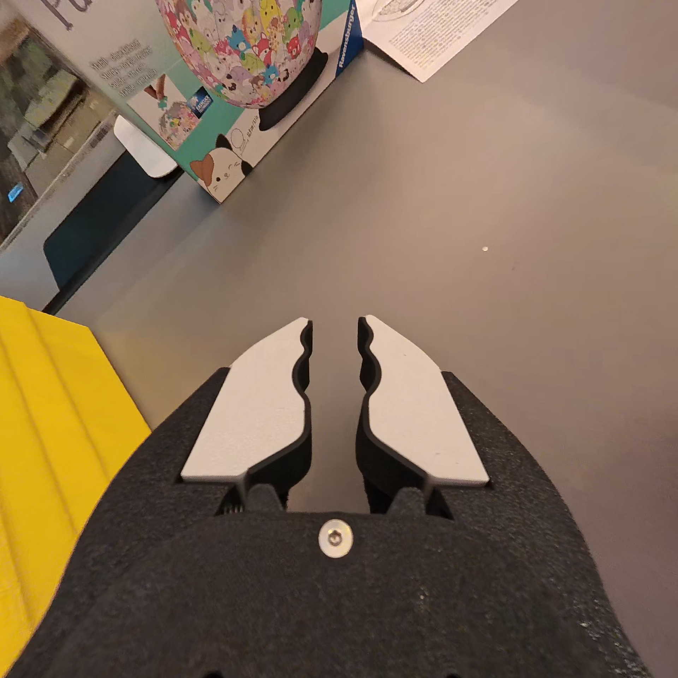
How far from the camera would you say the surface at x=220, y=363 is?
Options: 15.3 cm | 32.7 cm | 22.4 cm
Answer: 22.4 cm
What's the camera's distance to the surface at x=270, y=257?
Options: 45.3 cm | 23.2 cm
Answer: 23.2 cm
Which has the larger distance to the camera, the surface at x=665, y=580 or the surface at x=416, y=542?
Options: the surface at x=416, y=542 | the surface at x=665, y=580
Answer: the surface at x=665, y=580
